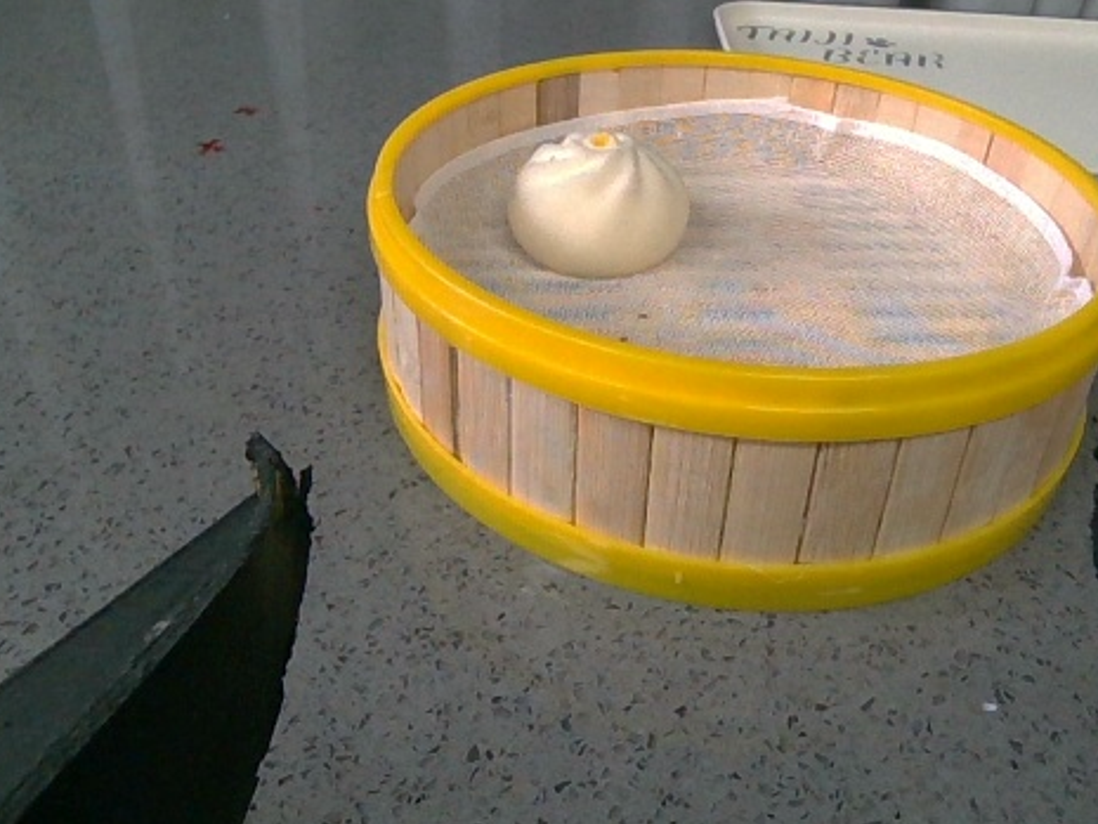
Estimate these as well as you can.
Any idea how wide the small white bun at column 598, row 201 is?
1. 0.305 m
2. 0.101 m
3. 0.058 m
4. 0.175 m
3
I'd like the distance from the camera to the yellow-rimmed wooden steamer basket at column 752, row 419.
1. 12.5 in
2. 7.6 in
2
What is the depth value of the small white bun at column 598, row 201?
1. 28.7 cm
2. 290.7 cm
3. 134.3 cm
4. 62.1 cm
1
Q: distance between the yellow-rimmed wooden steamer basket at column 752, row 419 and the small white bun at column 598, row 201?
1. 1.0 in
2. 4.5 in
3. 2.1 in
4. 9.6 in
2
